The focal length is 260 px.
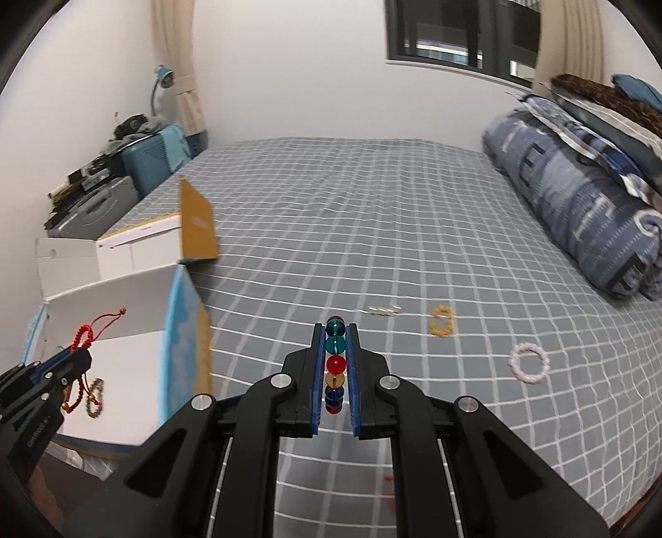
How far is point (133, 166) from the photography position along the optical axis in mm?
780

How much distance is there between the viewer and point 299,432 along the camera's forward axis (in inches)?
2.41

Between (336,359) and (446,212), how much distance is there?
64.2 cm

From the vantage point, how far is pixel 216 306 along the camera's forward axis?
1.268 ft

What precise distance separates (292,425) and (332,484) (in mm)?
218

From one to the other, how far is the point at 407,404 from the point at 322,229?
21.15 inches

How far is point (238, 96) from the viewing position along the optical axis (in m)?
0.986

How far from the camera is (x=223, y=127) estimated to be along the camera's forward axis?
3.631 ft

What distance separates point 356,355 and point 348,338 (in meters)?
0.016

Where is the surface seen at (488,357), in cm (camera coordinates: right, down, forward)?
(21.1, 12.4, 29.7)

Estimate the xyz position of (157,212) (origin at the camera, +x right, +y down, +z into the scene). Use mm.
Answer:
(-639, -201, 718)

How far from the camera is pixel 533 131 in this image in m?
0.586

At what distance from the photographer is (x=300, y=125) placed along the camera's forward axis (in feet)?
3.480

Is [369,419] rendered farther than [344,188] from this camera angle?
No

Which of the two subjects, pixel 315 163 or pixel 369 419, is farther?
pixel 315 163

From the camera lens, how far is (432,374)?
289 mm

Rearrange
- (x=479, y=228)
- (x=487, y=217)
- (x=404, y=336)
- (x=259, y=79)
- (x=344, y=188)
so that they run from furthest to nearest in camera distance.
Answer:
1. (x=259, y=79)
2. (x=344, y=188)
3. (x=487, y=217)
4. (x=479, y=228)
5. (x=404, y=336)
